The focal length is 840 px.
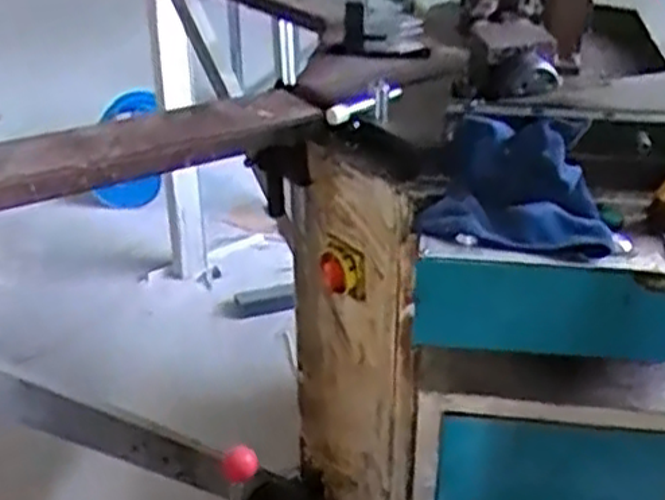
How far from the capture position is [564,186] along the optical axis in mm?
970

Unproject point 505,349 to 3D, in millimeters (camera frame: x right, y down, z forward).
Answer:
(210, 121, 1018)

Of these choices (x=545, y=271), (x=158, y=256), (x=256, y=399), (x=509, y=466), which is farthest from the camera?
(x=158, y=256)

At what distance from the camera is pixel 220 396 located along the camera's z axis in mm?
2229

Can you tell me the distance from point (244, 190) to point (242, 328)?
491mm

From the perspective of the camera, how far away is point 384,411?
124.9cm

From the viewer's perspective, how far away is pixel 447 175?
3.339 ft

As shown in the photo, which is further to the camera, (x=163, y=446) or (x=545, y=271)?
(x=163, y=446)

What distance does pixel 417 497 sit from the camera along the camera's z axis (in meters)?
1.131

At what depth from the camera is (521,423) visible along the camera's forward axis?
40.51 inches

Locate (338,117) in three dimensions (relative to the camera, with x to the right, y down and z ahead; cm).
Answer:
(0.8, -16.8, 107.9)

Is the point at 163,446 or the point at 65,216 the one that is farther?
the point at 65,216

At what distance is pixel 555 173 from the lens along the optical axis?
95.9cm

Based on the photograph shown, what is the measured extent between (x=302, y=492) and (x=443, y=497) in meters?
0.473

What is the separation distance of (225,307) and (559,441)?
1.566 m

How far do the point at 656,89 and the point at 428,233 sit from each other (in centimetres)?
38.5

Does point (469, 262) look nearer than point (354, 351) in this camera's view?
Yes

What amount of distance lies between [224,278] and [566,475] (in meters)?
1.818

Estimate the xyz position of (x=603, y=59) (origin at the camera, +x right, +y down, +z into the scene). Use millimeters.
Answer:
(418, -292, 1301)

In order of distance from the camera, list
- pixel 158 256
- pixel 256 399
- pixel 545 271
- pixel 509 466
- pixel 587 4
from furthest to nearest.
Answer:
1. pixel 158 256
2. pixel 256 399
3. pixel 587 4
4. pixel 509 466
5. pixel 545 271

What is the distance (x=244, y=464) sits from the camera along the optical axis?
36.47 inches

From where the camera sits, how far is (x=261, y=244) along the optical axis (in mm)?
2773

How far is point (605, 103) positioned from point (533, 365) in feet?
1.122
